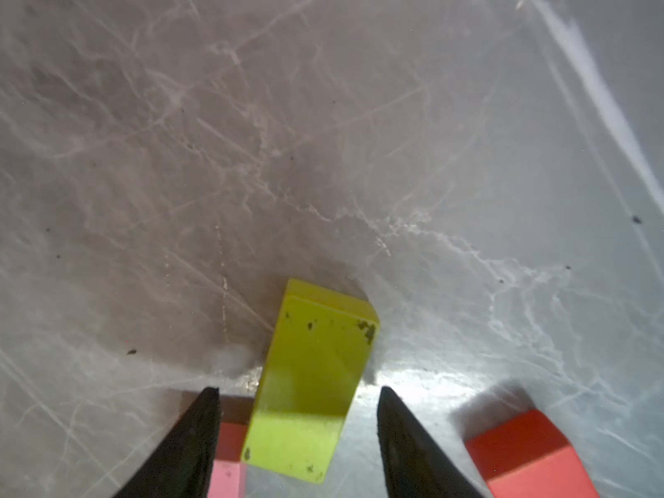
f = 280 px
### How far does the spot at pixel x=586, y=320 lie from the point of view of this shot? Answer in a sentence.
Judging by eye, the spot at pixel x=586, y=320 is 10.8 cm from the camera.

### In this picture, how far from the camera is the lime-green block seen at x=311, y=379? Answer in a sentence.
The camera sees the lime-green block seen at x=311, y=379 at a depth of 8.7 cm.

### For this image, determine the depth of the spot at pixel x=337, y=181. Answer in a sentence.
From the viewpoint of this photo, the spot at pixel x=337, y=181 is 9.0 cm away.

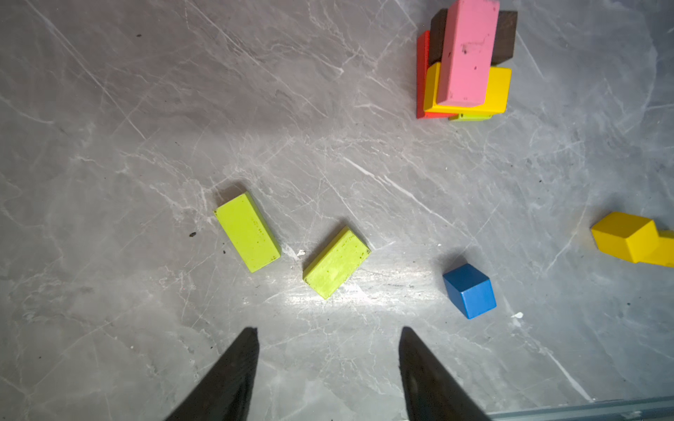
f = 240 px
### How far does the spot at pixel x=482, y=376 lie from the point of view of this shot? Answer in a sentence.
Judging by eye, the spot at pixel x=482, y=376 is 27.2 cm from the camera.

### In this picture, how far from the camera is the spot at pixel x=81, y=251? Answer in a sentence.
The camera sees the spot at pixel x=81, y=251 at a depth of 20.5 cm.

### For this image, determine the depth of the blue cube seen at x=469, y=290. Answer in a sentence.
From the viewpoint of this photo, the blue cube seen at x=469, y=290 is 21.4 cm away.

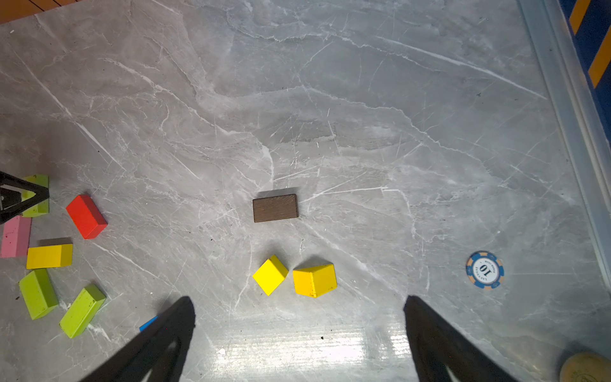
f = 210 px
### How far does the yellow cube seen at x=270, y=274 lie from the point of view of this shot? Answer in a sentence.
Judging by eye, the yellow cube seen at x=270, y=274 is 26.2 cm from the camera.

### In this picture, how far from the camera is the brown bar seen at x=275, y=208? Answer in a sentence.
The camera sees the brown bar seen at x=275, y=208 at a depth of 28.7 cm.

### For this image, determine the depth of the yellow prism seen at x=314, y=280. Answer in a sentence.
From the viewpoint of this photo, the yellow prism seen at x=314, y=280 is 25.7 cm away.

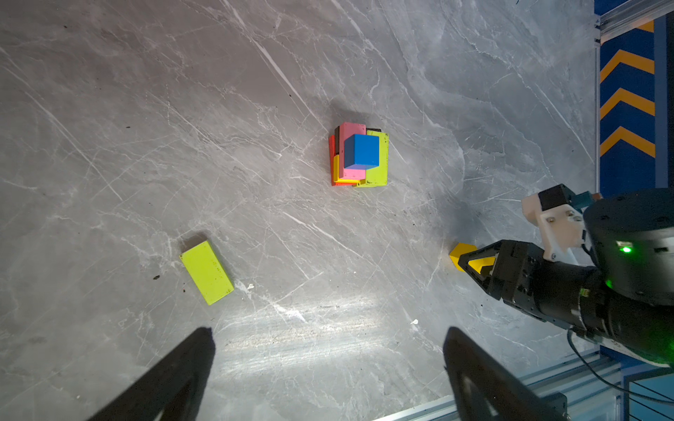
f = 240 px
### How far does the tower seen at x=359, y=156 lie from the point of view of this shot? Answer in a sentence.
Judging by eye, the tower seen at x=359, y=156 is 24.5 cm from the camera.

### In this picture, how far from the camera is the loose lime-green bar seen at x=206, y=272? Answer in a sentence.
The camera sees the loose lime-green bar seen at x=206, y=272 at a depth of 25.5 cm.

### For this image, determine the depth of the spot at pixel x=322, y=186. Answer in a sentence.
From the viewpoint of this photo, the spot at pixel x=322, y=186 is 31.1 cm away.

